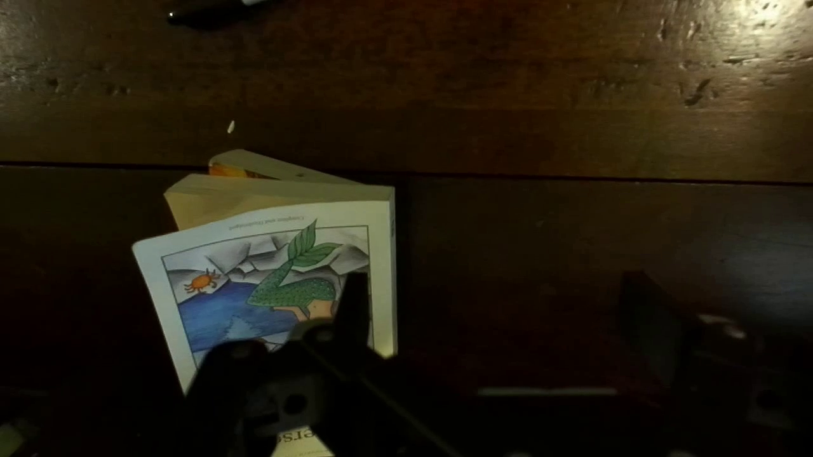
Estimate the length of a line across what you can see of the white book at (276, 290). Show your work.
True size ≈ 12.5 cm
Endpoints: (156, 311), (393, 271)
Size in pixels = √((393 - 156)² + (311 - 271)²) = 240 px
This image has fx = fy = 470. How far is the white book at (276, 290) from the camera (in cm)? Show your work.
Depth = focal length × true size / size in pixels = 470 × 12.5 / 240 = 24.5 cm
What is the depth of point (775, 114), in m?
0.248
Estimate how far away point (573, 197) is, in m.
0.286
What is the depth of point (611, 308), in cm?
31.0
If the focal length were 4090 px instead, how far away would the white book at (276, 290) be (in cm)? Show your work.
Depth = focal length × true size / size in pixels = 4090 × 12.5 / 240 = 213.0 cm
